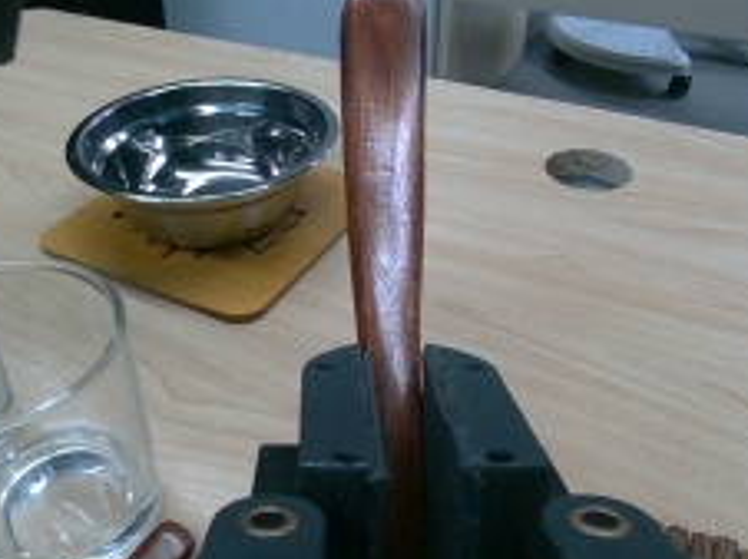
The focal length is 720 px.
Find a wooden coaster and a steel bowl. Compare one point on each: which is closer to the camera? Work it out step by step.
Wooden coaster: pixel (230, 282), depth ≈ 34.3 cm
Steel bowl: pixel (200, 150), depth ≈ 39.1 cm
Comparison: 34.3 < 39.1
Closer: wooden coaster
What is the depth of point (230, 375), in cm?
30.3
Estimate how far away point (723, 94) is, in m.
1.840
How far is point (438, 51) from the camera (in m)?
1.577
